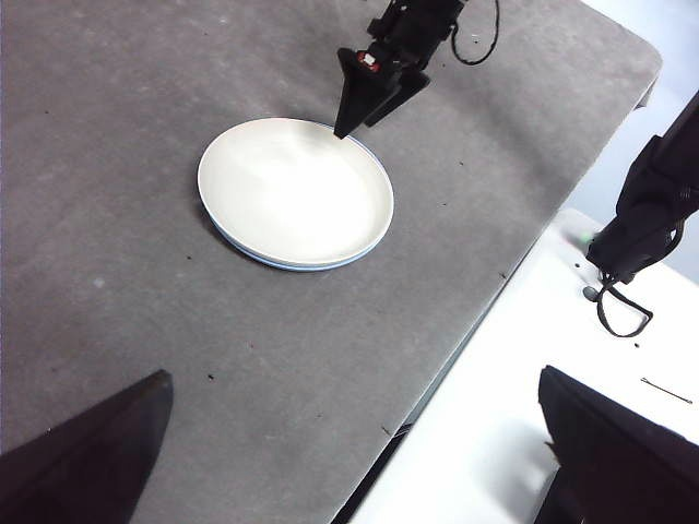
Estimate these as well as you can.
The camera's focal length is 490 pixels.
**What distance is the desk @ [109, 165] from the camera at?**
Close to 51.6 cm.

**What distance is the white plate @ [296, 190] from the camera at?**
Close to 53.6 cm.

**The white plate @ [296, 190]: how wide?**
About 20.0 cm, judging by the image.

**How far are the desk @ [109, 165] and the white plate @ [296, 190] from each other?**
Close to 19.3 cm.

